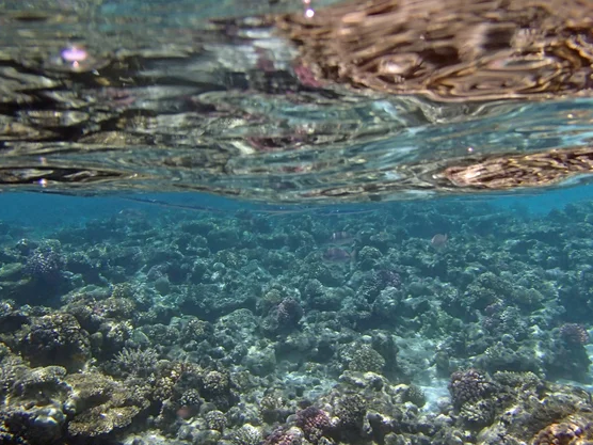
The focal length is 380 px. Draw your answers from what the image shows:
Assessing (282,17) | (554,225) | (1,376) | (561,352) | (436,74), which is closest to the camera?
(282,17)

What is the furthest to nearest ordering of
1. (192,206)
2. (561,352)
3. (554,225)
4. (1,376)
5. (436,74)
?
(192,206)
(554,225)
(561,352)
(1,376)
(436,74)

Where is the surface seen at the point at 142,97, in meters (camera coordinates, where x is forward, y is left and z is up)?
(6.35, 2.54, 2.06)

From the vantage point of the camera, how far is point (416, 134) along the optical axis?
29.2 feet

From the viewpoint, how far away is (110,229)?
31.7 m

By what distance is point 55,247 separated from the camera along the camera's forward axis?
25.4 metres

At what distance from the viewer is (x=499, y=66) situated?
17.8 ft

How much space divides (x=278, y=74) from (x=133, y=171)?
312 inches

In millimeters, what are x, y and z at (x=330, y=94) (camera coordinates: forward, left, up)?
(6462, -567, 2158)

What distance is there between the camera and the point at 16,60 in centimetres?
502

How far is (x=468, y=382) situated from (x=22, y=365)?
11422 millimetres

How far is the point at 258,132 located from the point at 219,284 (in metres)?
14.9

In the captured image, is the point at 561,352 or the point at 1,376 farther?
the point at 561,352

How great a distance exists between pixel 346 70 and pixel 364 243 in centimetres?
2090

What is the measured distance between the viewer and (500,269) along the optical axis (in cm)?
2209

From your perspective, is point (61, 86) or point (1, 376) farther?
point (1, 376)

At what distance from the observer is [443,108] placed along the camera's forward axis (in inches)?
284

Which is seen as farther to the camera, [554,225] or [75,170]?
[554,225]

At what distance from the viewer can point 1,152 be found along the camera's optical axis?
910cm

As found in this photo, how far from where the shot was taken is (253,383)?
42.0 feet

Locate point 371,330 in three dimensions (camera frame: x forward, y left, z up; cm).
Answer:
(1626, -319, -457)

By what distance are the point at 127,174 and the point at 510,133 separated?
435 inches

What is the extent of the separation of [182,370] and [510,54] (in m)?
10.3
